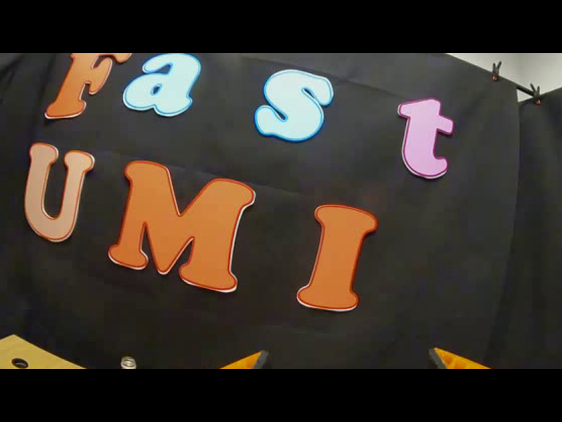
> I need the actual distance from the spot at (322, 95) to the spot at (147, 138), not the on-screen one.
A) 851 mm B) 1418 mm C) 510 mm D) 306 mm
C
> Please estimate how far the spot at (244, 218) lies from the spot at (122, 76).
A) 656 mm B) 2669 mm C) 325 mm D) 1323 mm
A
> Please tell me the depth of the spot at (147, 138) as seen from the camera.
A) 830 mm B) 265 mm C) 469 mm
A
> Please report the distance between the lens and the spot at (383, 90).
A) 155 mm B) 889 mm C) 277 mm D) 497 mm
B
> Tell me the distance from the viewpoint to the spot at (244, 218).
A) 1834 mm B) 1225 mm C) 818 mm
C
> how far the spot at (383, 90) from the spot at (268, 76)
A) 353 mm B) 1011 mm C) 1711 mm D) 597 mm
A
